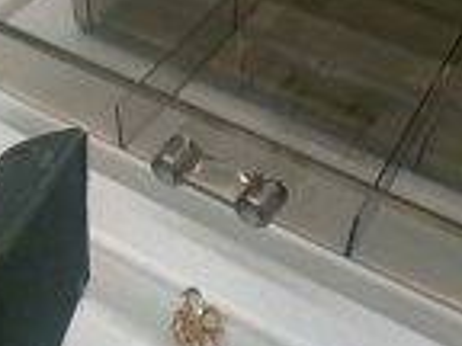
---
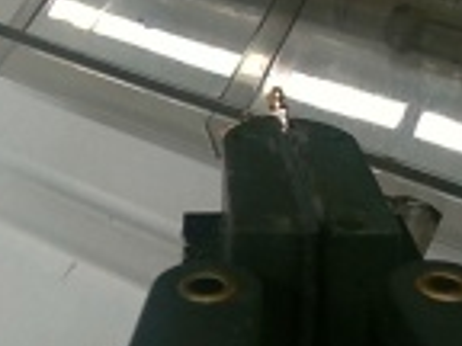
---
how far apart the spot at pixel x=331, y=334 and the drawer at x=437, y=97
I get 14.4 cm.
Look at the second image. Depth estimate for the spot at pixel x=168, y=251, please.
Depth: 19.4 cm.
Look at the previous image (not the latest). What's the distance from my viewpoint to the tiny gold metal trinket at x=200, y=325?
19.2 cm, roughly.
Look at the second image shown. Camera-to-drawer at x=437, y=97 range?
I'd estimate 20.8 cm.
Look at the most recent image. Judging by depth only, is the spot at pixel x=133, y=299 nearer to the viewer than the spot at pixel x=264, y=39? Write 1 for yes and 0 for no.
1
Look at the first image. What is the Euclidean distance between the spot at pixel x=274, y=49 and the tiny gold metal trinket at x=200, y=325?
Somewhere around 10.1 cm.
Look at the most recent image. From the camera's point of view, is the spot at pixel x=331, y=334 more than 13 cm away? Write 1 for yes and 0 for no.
0
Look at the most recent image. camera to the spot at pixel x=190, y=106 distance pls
Depth: 14.7 cm.
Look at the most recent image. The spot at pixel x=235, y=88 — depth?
21.8 cm or so.
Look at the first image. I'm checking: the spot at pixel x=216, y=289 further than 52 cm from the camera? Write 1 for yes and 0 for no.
0
